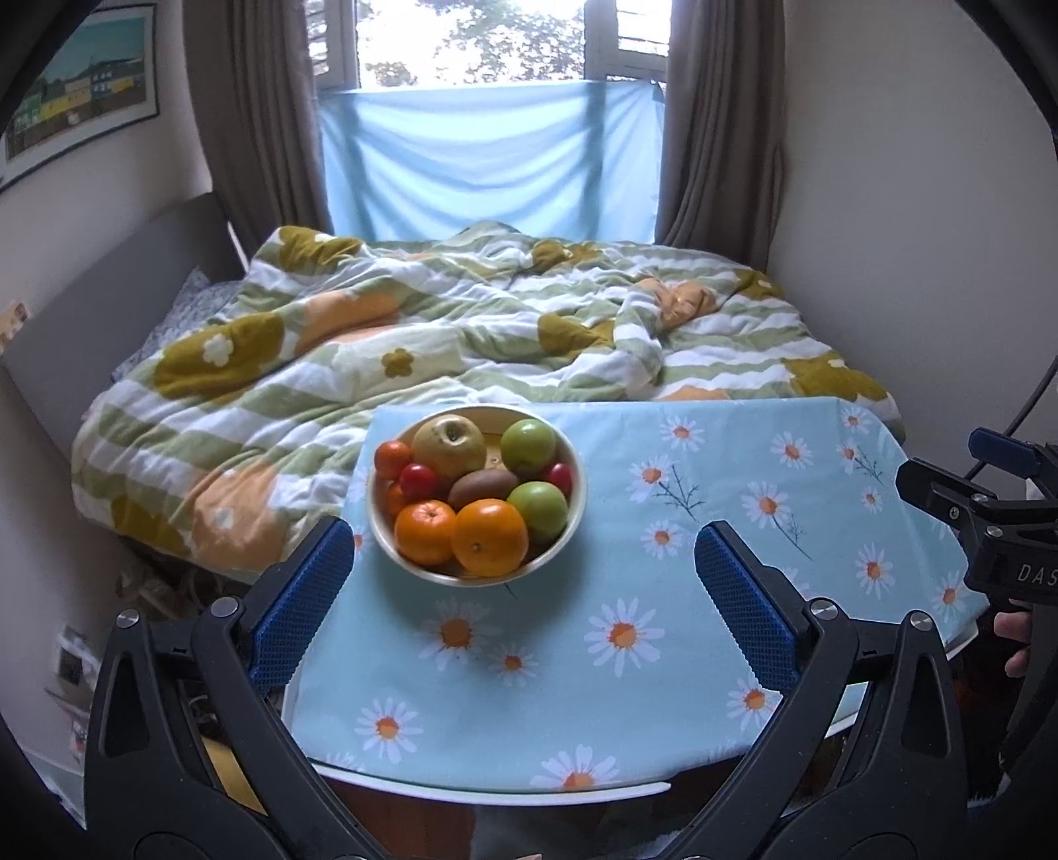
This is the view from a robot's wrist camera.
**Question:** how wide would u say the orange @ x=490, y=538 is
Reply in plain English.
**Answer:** The true width of the orange @ x=490, y=538 is 56 millimeters.

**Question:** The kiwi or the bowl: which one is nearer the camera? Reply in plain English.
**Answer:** Between the kiwi and the bowl, the one closer to the camera is the kiwi.

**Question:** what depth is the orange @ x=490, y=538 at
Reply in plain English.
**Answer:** The camera sees the orange @ x=490, y=538 at a depth of 278 millimeters.

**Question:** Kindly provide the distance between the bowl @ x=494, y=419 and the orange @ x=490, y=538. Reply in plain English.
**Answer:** The distance of the bowl @ x=494, y=419 from the orange @ x=490, y=538 is about 171 millimeters.

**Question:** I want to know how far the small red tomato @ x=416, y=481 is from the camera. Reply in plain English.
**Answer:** The small red tomato @ x=416, y=481 lies at roughly 329 millimeters from the camera.

